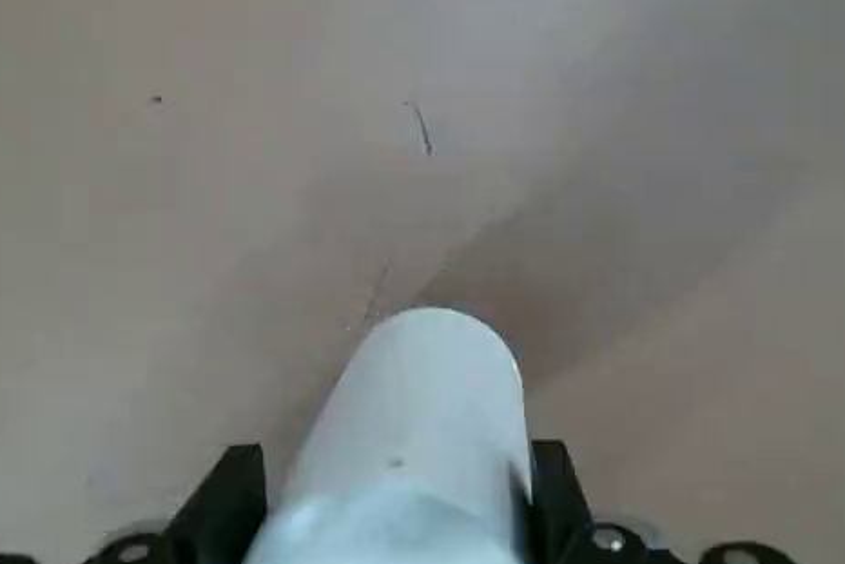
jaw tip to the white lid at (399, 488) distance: 4.2cm.
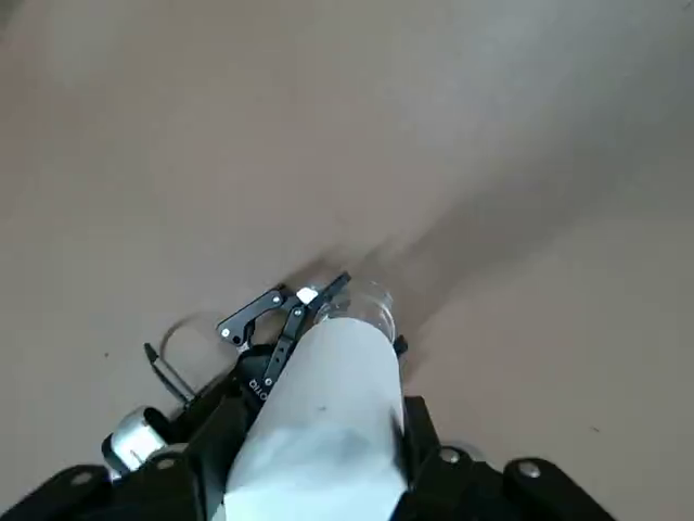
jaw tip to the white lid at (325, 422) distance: 3.9cm.
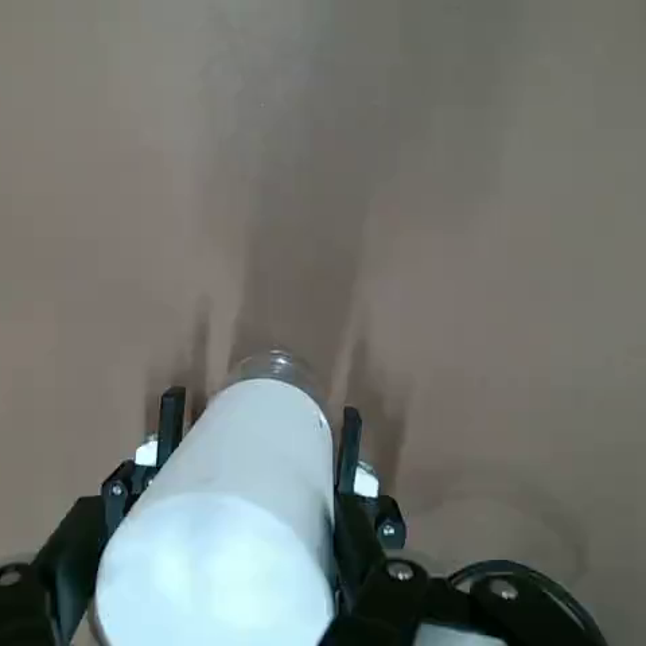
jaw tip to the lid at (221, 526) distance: 4.0cm.
